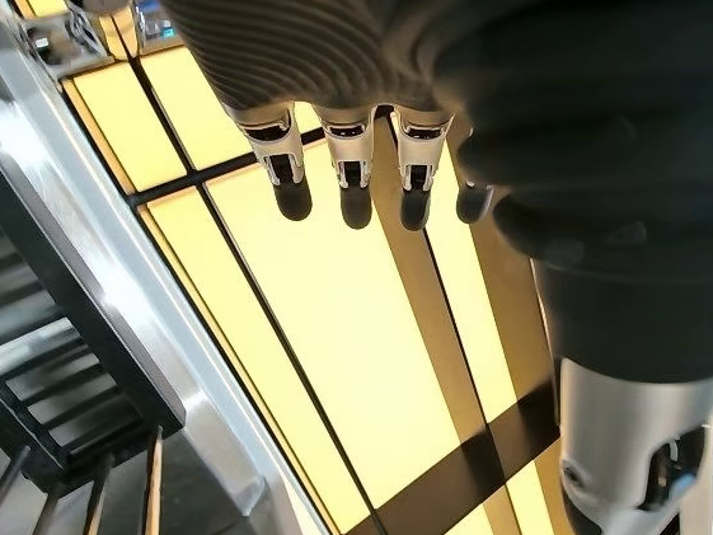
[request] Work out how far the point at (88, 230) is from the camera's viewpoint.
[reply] 34.0 centimeters
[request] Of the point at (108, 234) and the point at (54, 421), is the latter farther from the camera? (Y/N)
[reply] N
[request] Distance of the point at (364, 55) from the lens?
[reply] 7.3 centimeters
